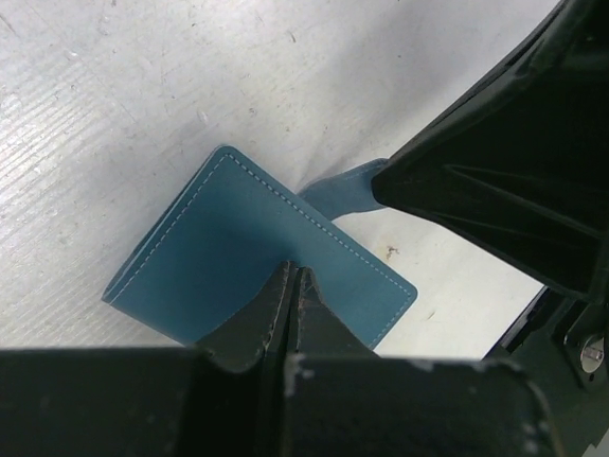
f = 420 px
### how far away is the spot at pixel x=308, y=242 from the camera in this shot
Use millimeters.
157mm

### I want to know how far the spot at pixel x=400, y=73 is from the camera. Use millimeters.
209mm

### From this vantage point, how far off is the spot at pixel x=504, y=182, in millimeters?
114mm

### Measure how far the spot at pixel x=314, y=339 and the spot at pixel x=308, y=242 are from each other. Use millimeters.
76mm

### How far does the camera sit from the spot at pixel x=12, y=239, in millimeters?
148mm

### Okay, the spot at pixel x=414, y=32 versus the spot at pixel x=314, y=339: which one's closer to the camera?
The spot at pixel x=314, y=339

